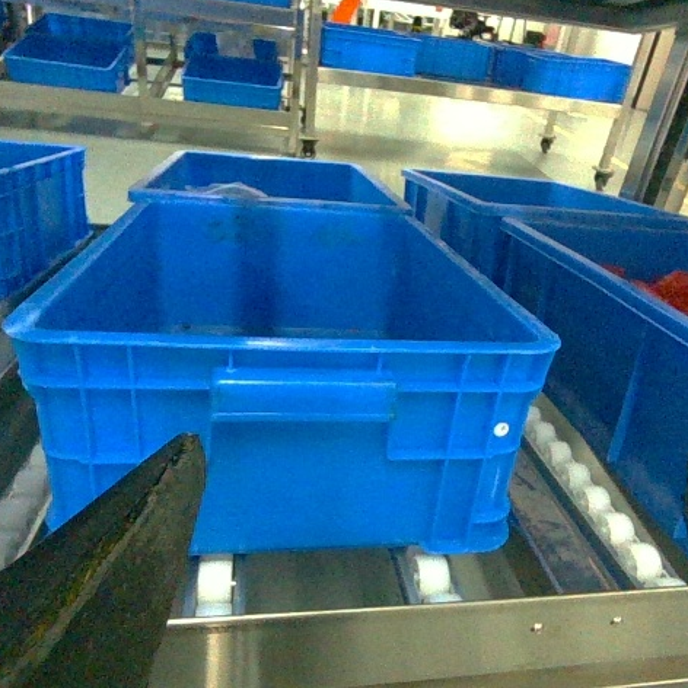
Operator: fingertips to the blue crate at pixel (x=277, y=375), forward component along the gripper's axis only? Roughly is fine. Tell me briefly.
Robot: It's 19 centimetres.
Operator: Operator check: the blue crate at pixel (x=277, y=375) left or right of TCP? Tell me briefly.
Robot: It's left for the blue crate at pixel (x=277, y=375).
